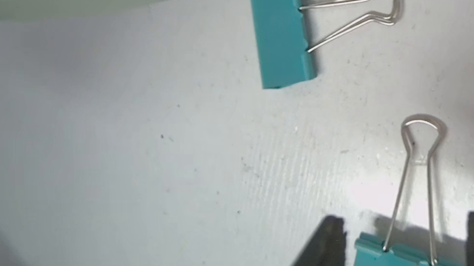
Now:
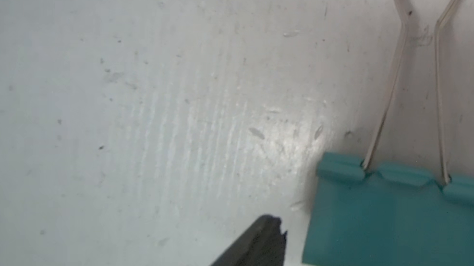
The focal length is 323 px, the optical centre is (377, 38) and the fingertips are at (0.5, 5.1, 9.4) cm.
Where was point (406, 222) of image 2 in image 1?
out of view
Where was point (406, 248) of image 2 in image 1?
out of view
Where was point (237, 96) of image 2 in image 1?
[314, 187]
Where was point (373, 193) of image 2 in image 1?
[389, 264]
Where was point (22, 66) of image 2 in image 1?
[202, 157]
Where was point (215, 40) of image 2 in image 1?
[302, 151]
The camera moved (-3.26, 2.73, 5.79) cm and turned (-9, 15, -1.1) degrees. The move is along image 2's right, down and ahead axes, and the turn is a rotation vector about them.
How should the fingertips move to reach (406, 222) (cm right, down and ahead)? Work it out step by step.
Match in image 1: out of view, so can't triangulate
Estimated depth ≈ 8.7 cm
Right of the camera ≈ 0.8 cm
Down from the camera ≈ 4.7 cm
From the fingertips = (right, down, depth) - fingertips = (0.8, 4.7, 8.7) - (0.5, 5.1, 9.4) = (0.3, -0.4, -0.7) cm
Would the fingertips close on that exact spot? yes
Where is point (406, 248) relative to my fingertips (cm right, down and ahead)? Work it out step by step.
Match in image 1: out of view, so can't triangulate
Estimated depth ≈ 8.6 cm
Right of the camera ≈ 0.7 cm
Down from the camera ≈ 5.3 cm
From the fingertips = (right, down, depth) - fingertips = (0.7, 5.3, 8.6) - (0.5, 5.1, 9.4) = (0.2, 0.2, -0.8) cm
Would the fingertips close on that exact spot? yes
